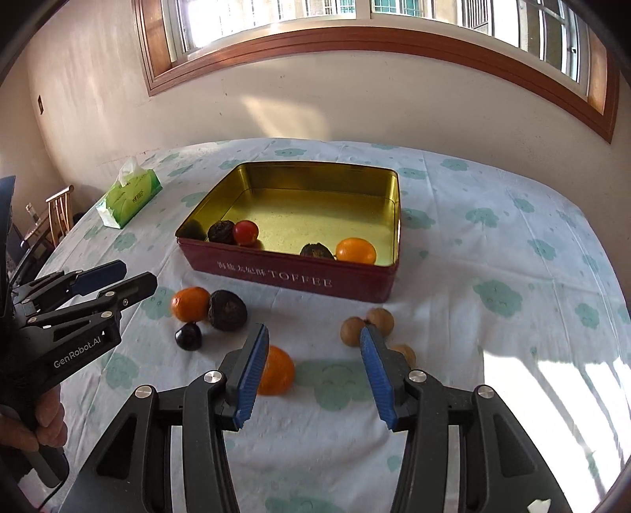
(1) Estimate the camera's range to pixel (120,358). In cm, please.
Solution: 19.3 cm
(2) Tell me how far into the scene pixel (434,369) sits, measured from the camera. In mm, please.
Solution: 173 mm
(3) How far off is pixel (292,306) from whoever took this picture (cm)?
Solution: 22.8 cm
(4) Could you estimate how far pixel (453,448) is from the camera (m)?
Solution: 0.126 m
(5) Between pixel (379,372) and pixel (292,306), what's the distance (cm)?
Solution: 15.0 cm
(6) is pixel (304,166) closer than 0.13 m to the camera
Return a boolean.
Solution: false
